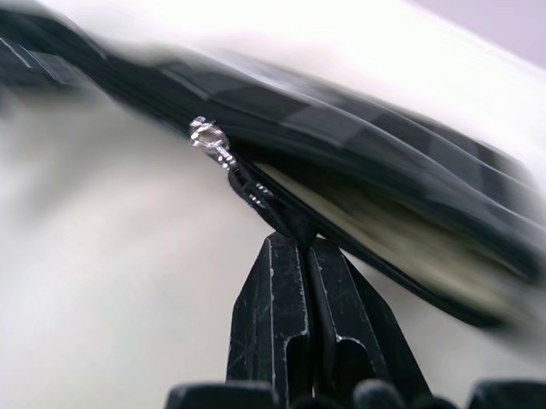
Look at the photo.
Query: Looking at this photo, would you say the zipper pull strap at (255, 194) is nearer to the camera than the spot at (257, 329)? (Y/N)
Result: N.
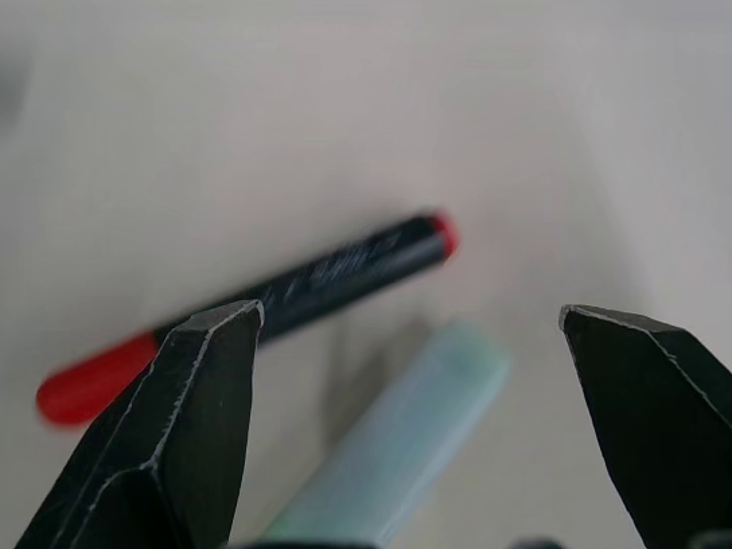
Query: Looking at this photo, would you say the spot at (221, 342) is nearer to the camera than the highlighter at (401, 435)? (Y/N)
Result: Y.
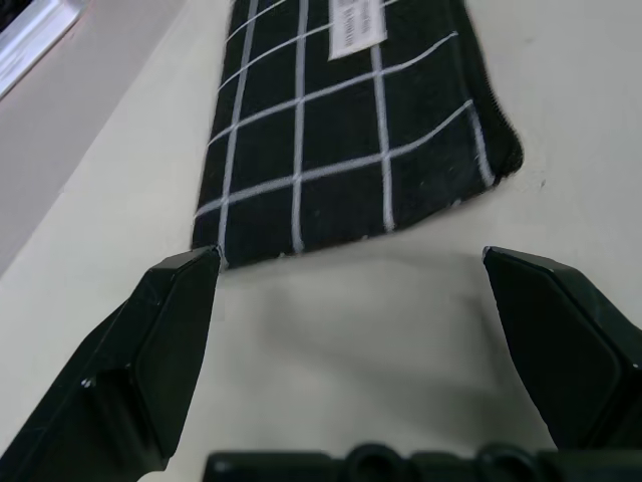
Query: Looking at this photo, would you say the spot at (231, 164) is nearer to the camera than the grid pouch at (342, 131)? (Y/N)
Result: N.
